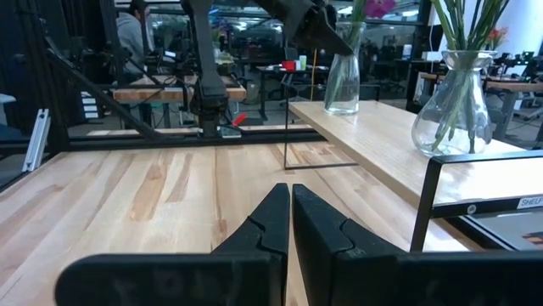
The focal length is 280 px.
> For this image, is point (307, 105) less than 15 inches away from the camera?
No.
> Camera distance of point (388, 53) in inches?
162.1 inches.
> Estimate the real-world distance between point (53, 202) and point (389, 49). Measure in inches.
178.0 inches.
